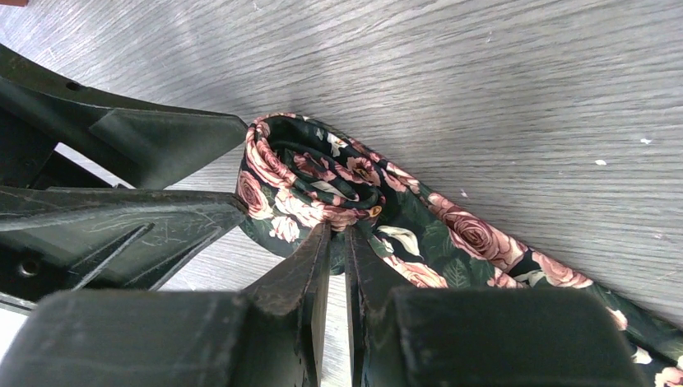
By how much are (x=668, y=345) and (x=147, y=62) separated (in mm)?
291

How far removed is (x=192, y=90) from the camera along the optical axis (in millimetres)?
213

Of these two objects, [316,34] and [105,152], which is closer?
[316,34]

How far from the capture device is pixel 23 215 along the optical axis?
0.114 m

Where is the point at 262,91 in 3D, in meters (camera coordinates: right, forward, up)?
(-0.039, 0.179, 0.051)

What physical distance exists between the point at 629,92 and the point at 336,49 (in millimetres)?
99

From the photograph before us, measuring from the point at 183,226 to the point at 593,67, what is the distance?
0.147 m

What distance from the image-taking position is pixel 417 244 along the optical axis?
144 mm

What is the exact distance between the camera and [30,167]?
15.6 cm

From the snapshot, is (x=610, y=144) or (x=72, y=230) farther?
(x=72, y=230)

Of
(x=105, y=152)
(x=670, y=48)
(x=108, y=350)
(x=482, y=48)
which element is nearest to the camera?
(x=108, y=350)

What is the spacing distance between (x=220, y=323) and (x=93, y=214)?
117 millimetres

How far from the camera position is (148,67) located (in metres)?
0.232

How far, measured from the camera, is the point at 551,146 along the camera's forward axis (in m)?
0.112

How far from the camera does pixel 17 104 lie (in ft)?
0.501

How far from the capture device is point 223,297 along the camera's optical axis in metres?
0.035

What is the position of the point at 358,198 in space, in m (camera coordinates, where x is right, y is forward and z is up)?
(0.007, 0.145, -0.002)

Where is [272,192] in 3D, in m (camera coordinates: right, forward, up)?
(-0.028, 0.143, 0.000)

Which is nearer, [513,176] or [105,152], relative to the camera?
[513,176]

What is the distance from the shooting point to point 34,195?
4.74 inches

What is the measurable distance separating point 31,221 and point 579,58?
0.576 ft

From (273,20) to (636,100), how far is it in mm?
136

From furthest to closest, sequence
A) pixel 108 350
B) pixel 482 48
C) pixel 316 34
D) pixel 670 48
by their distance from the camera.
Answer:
pixel 316 34, pixel 482 48, pixel 670 48, pixel 108 350
